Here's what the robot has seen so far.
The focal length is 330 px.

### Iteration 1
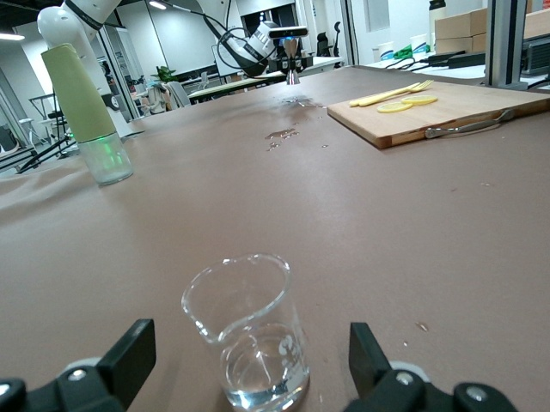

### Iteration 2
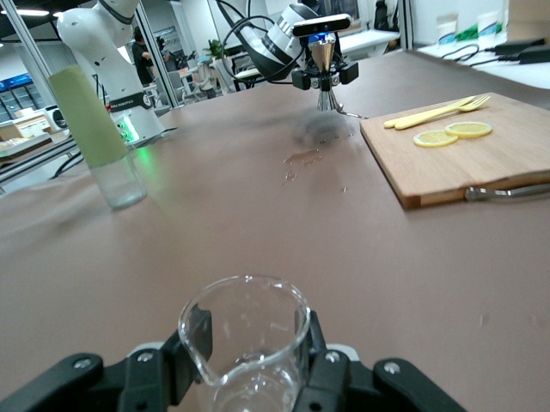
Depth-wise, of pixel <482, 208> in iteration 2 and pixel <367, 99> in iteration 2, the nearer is pixel <482, 208> in iteration 2.
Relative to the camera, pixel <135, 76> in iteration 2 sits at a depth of 1036 millimetres.

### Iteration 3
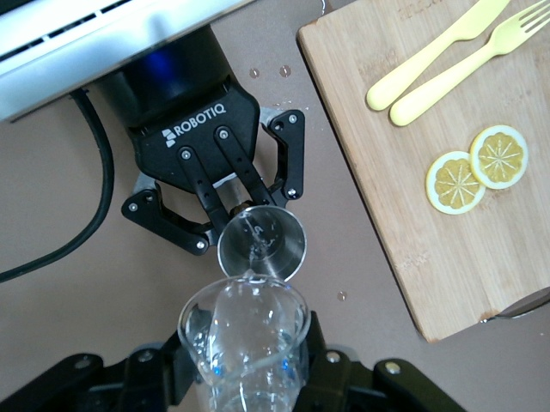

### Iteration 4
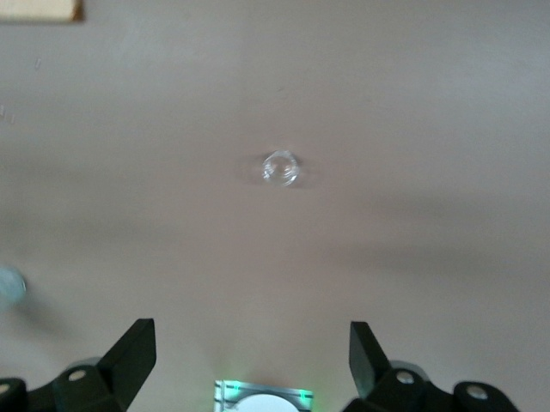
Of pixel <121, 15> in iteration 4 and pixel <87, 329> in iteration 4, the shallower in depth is pixel <121, 15> in iteration 4.
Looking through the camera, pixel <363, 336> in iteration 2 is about 232 millimetres away.
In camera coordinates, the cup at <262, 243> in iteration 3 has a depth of 183 millimetres.
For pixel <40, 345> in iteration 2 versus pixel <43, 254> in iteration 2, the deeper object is pixel <43, 254> in iteration 2.
